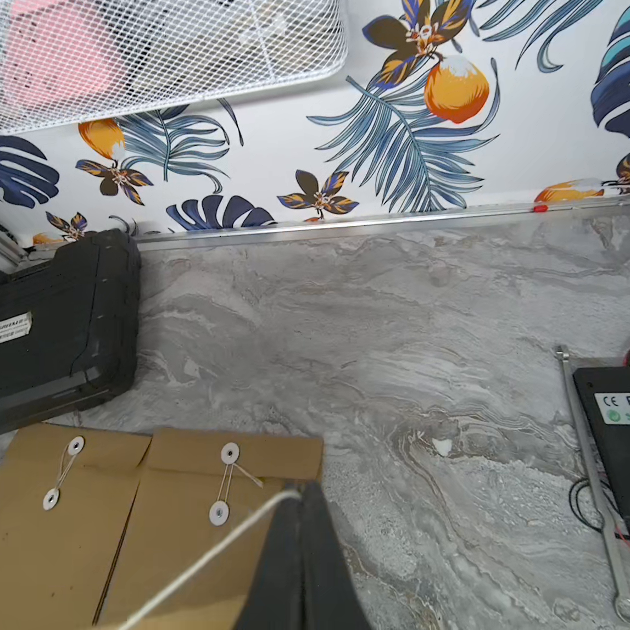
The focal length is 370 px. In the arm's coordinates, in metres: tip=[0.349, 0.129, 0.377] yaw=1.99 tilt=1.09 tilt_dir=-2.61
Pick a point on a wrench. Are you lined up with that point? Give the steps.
Wrench: pixel (625, 608)
Going straight down, the gripper lands at: (374, 558)
Offset right in the image: about 0.222 m
Offset up in the image: about -0.033 m
Image right, in the arm's axes = (cos(yaw), sin(yaw)) = (cos(1.99), sin(1.99)) = (-0.407, 0.913)
Image up, in the arm's axes = (-sin(yaw), cos(yaw)) = (-0.913, -0.407)
Move = offset right * image right + offset up * image up = 0.222 * (-0.407, 0.913) + (-0.033) * (-0.913, -0.407) = (-0.060, 0.216) m
Goal = tip + move = (0.349, 0.129) + (-0.060, 0.216) = (0.289, 0.345) m
Distance to move = sqrt((-0.060)^2 + 0.216^2) = 0.224 m
Lined up (within 0.02 m)? 0.224 >= 0.02, so no
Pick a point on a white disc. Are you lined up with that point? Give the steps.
White disc: pixel (219, 509)
Going straight down, the gripper lands at: (374, 558)
Offset right in the image: about -0.182 m
Offset up in the image: about 0.045 m
Image right, in the arm's axes = (cos(yaw), sin(yaw)) = (cos(1.99), sin(1.99)) = (-0.407, 0.913)
Image up, in the arm's axes = (-sin(yaw), cos(yaw)) = (-0.913, -0.407)
Move = offset right * image right + offset up * image up = -0.182 * (-0.407, 0.913) + 0.045 * (-0.913, -0.407) = (0.033, -0.184) m
Goal = tip + move = (0.349, 0.129) + (0.033, -0.184) = (0.382, -0.055) m
Distance to move = sqrt(0.033^2 + (-0.184)^2) = 0.187 m
Lined up (within 0.02 m)? 0.187 >= 0.02, so no
